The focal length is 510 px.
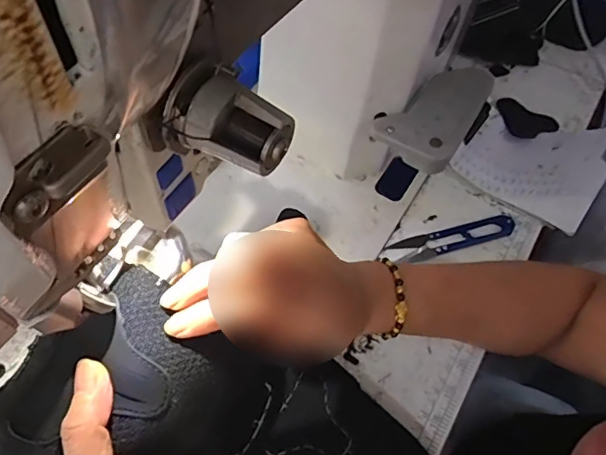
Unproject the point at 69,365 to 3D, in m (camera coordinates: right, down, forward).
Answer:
(-0.107, 0.063, 0.235)

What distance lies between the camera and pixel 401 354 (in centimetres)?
41.7

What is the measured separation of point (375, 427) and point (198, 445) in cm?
12.7

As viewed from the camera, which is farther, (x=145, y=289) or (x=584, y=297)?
(x=584, y=297)

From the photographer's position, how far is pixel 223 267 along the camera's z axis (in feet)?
0.814

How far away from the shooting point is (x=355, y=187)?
495 mm

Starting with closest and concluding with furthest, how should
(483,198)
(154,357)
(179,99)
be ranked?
(179,99) → (154,357) → (483,198)

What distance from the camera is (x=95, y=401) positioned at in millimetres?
224

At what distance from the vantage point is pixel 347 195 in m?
0.490

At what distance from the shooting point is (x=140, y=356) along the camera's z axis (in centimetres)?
23.9

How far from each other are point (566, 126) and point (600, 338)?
251 millimetres

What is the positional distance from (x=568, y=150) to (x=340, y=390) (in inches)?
12.10

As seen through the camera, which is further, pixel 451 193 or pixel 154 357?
pixel 451 193

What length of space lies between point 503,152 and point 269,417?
1.097 feet

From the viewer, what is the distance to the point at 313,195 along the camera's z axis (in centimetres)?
49.0

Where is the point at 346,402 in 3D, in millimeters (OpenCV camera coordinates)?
(32, 131, 383)

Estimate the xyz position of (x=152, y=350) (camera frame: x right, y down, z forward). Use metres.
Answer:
(-0.071, 0.058, 0.240)

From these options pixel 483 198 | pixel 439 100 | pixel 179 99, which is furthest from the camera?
pixel 483 198

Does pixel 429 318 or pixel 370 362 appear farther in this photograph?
pixel 370 362

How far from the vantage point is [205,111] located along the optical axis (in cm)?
13.6

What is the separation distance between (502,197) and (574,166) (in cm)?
6.5

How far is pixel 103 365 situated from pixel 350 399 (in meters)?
0.207

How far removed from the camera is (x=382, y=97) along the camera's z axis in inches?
16.71
